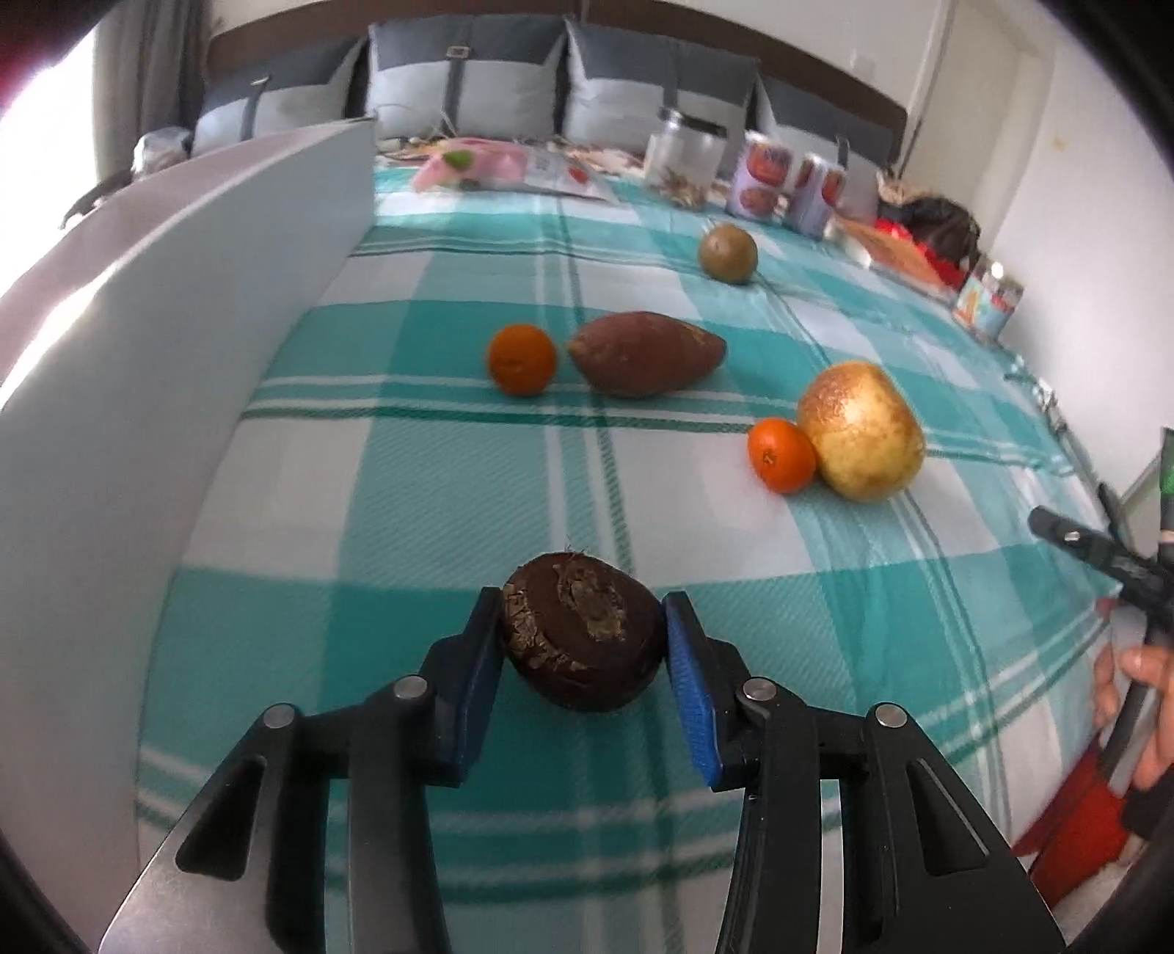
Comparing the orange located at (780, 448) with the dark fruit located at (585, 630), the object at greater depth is the orange.
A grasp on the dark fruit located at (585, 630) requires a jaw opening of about 4.1 centimeters.
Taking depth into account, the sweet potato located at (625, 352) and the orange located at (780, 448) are 7.7 centimeters apart.
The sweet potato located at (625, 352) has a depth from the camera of 18.6 centimeters.
